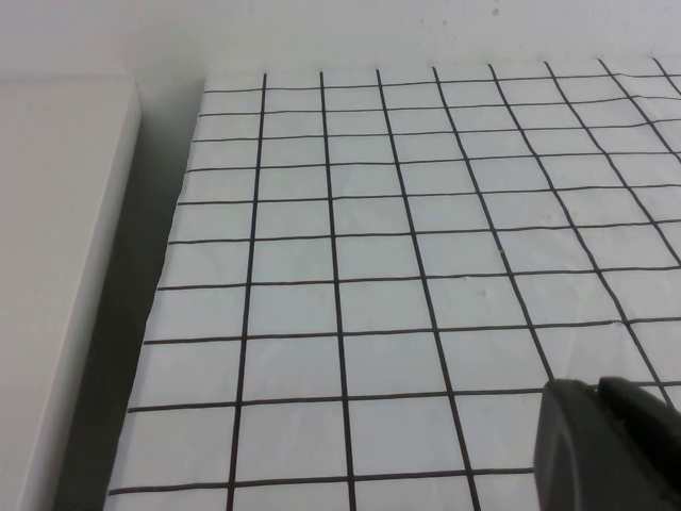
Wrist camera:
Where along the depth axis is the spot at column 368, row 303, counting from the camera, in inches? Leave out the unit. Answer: 14.5
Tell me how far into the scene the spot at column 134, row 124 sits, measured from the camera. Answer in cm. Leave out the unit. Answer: 56.3
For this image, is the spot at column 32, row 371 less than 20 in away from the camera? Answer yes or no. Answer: yes
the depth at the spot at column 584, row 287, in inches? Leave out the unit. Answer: 14.9
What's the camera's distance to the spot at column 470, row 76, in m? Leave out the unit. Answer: 0.589
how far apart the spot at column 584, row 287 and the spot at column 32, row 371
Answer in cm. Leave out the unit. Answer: 30.7
